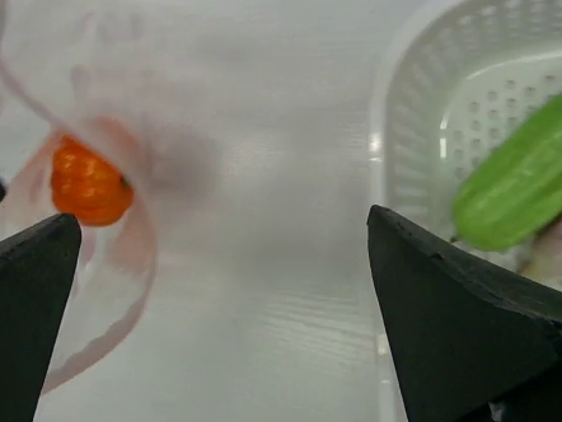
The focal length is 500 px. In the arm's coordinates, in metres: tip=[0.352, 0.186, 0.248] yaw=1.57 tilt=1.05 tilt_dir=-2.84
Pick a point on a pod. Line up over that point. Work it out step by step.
Pod: at (548, 155)
Where the gripper would land: (382, 214)
Offset right in the picture ≈ 0.097 m
Offset up in the picture ≈ 0.030 m
Picture right, in the arm's axes = (cos(yaw), sin(yaw)) = (cos(1.57), sin(1.57)) = (0.001, 1.000)
Picture up, in the arm's axes = (-sin(yaw), cos(yaw)) = (-1.000, 0.001)
Move = offset right × picture right + offset up × picture up = 0.097 × (0.001, 1.000) + 0.030 × (-1.000, 0.001) = (-0.030, 0.097) m
New position = tip + move = (0.352, 0.186) + (-0.030, 0.097) = (0.322, 0.283) m
Length of the move = √((-0.030)² + 0.097²) = 0.102 m
Lined up before the move (within 0.02 m)? 0.102 ≥ 0.02, so no
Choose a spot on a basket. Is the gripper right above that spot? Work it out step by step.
Basket: at (402, 90)
Where the gripper would land: (382, 214)
Offset right in the picture ≈ 0.029 m
Offset up in the picture ≈ 0.068 m
Picture right, in the arm's axes = (cos(yaw), sin(yaw)) = (cos(1.57), sin(1.57)) = (0.001, 1.000)
Picture up, in the arm's axes = (-sin(yaw), cos(yaw)) = (-1.000, 0.001)
Move = offset right × picture right + offset up × picture up = 0.029 × (0.001, 1.000) + 0.068 × (-1.000, 0.001) = (-0.068, 0.029) m
New position = tip + move = (0.352, 0.186) + (-0.068, 0.029) = (0.284, 0.215) m
Length of the move = √((-0.068)² + 0.029²) = 0.074 m
Lined up (within 0.02 m)? 0.074 ≥ 0.02, so no
